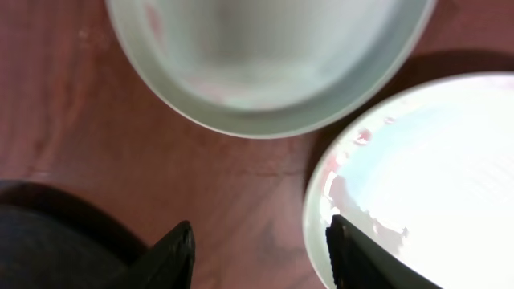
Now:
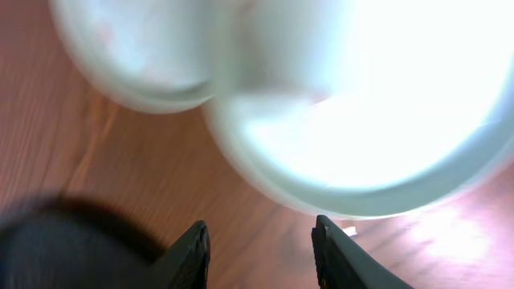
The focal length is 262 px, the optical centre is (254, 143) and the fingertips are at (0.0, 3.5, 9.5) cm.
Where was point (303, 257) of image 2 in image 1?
[283, 252]
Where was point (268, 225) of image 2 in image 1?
[247, 220]
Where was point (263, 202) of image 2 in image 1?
[242, 198]
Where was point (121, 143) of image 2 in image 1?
[89, 131]
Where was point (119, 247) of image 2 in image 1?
[88, 240]
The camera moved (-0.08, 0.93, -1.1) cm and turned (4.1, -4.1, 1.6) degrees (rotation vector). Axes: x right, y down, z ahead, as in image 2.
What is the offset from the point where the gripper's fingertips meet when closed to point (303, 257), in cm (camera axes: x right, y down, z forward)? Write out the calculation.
Match in image 1: (283, 252)
Lens distortion: small
Corrected for the turn = (283, 252) rotated by (-4.1, 4.1, -1.6) degrees = (307, 275)
Parallax in y = 275 - 257 = 18 px
Pixels from centre = 275 - 143 = 132 px
Depth = (focal length * move down - pixels from centre * move ahead) / parallax = (262 * 0.93 - 132 * (-1.1)) / 18 = (243.66 - (-145.2)) / 18 = 388.86 / 18 = 21.6 cm
Right of the camera = (x - centre x) * depth / focal length = (303 - 254) * 21.6 / 262 = 4.0 cm
Down from the camera = (y - centre y) * depth / focal length = (257 - 143) * 21.6 / 262 = 9.4 cm
From the fingertips = (right, down, depth) - fingertips = (4.0, 9.4, 21.6) - (0.0, 3.5, 9.5) = (4.0, 5.9, 12.1) cm
Would closing now pinch that exact spot? no
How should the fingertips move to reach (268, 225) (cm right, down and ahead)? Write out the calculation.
Match in image 1: (247, 220)
Lens distortion: small
Corrected for the turn = (247, 220) rotated by (-4.1, 4.1, -1.6) degrees = (268, 241)
Parallax in y = 241 - 225 = 16 px
Pixels from centre = 241 - 143 = 98 px
Depth = (focal length * move down - pixels from centre * move ahead) / parallax = (262 * 0.93 - 98 * (-1.1)) / 16 = (243.66 - (-107.8)) / 16 = 351.46 / 16 = 22.0 cm
Right of the camera = (x - centre x) * depth / focal length = (268 - 254) * 22.0 / 262 = 1.2 cm
Down from the camera = (y - centre y) * depth / focal length = (225 - 143) * 22.0 / 262 = 6.9 cm
From the fingertips = (right, down, depth) - fingertips = (1.2, 6.9, 22.0) - (0.0, 3.5, 9.5) = (1.2, 3.4, 12.5) cm
Would closing now pinch that exact spot? no
